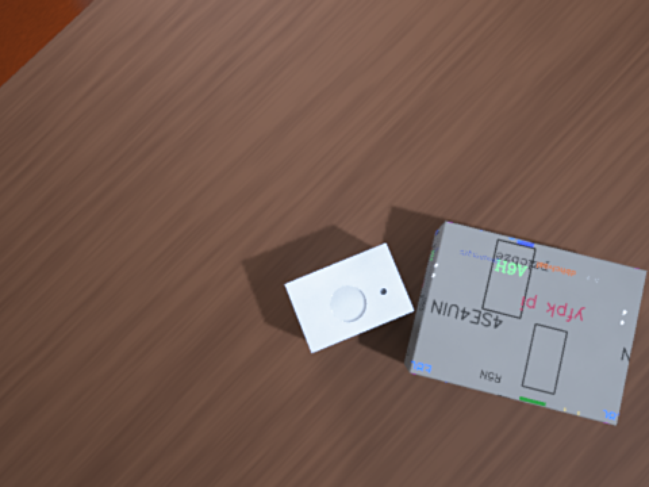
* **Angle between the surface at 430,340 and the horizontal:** 0 deg
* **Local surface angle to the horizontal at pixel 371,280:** 0 deg
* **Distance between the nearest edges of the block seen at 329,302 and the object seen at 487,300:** 0.8 centimetres
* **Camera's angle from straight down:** 8 deg
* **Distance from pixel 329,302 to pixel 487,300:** 12.2 centimetres
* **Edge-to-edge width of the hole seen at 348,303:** 2.8 centimetres
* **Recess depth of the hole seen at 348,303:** 0.3 centimetres
